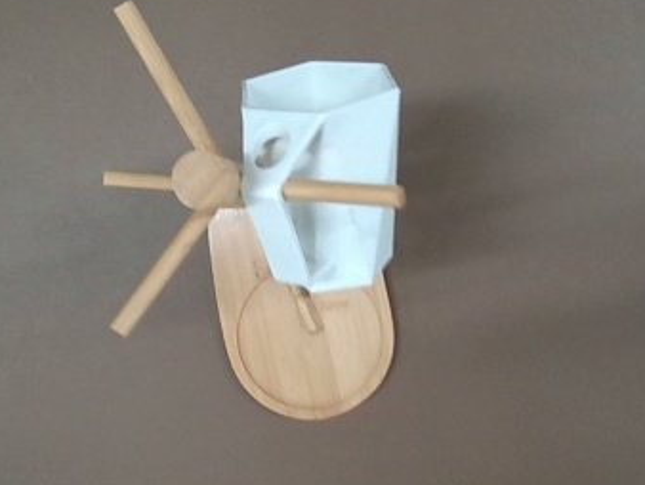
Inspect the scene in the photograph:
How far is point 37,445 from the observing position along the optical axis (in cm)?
62.9

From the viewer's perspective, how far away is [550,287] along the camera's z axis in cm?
59.4

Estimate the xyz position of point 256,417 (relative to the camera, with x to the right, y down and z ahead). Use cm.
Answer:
(-5.5, 14.7, 61.5)

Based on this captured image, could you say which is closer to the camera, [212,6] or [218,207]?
[218,207]

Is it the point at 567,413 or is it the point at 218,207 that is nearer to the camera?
the point at 218,207

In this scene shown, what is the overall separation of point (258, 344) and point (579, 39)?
1.158 ft

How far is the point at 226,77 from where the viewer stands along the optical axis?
0.60m

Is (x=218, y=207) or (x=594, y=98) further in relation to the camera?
(x=594, y=98)

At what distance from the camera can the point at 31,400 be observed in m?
0.63

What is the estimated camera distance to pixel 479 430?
603 mm

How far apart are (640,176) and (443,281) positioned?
0.18m

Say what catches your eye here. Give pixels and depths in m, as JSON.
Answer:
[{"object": "cup", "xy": [336, 153], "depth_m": 0.340}]

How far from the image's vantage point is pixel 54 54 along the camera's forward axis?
0.61 m

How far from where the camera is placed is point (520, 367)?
59.9cm

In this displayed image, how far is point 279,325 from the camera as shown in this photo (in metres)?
0.60

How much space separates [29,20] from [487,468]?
52.4cm

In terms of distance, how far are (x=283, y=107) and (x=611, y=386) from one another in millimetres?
400

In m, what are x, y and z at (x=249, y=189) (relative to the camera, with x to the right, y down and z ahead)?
(-0.033, -0.023, 0.339)
